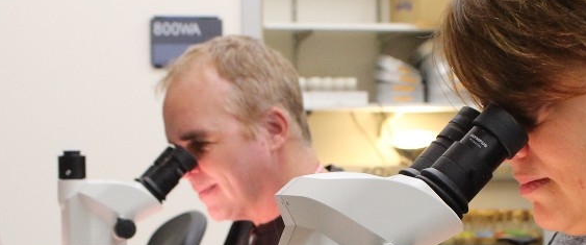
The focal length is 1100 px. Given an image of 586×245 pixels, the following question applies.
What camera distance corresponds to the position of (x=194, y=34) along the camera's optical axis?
365 centimetres

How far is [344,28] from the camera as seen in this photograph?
13.3ft

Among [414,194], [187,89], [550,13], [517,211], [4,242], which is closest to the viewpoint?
[414,194]

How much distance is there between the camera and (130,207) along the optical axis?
166 centimetres

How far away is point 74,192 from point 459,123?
3.11 ft

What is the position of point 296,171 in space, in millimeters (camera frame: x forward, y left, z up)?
(1853, -5, -82)

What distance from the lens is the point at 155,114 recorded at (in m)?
3.61

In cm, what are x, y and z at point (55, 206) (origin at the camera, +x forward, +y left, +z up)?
(352, 76, -27)

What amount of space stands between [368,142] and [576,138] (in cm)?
349

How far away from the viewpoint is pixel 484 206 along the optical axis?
4.47 metres

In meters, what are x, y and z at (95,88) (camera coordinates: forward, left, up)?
(3.60, 0.64, 0.11)

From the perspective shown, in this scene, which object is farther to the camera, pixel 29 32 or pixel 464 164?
pixel 29 32

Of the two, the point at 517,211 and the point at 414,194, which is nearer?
the point at 414,194

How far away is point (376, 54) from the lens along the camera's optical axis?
456 centimetres

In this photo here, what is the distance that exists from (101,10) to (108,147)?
446mm

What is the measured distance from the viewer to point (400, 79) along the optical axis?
416cm

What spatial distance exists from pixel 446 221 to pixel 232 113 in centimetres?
107

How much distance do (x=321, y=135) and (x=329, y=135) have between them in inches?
1.3

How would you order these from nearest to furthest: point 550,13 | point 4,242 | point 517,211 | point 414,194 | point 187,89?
1. point 414,194
2. point 550,13
3. point 187,89
4. point 4,242
5. point 517,211

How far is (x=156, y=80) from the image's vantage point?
11.8ft

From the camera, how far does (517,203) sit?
4503mm

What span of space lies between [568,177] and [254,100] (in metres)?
0.94
